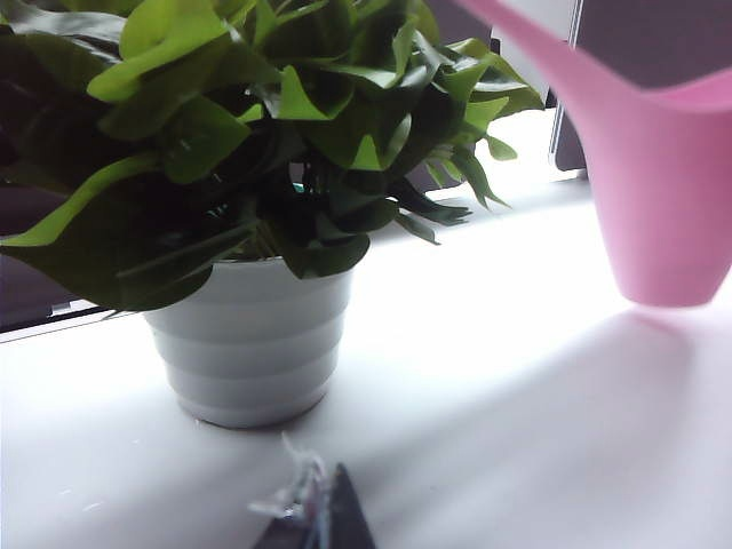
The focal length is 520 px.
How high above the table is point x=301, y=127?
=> 8.5 inches.
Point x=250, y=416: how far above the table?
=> 0.7 inches.
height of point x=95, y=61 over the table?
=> 9.2 inches.
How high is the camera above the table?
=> 9.7 inches.
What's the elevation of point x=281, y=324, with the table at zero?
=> 3.5 inches.
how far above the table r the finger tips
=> 6.8 inches.
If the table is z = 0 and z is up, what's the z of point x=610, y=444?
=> 0.0 inches.
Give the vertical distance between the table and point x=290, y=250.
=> 6.5 inches.
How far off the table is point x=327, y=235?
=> 6.9 inches.
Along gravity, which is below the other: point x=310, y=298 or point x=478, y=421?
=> Point x=478, y=421.
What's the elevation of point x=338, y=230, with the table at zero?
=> 7.0 inches.
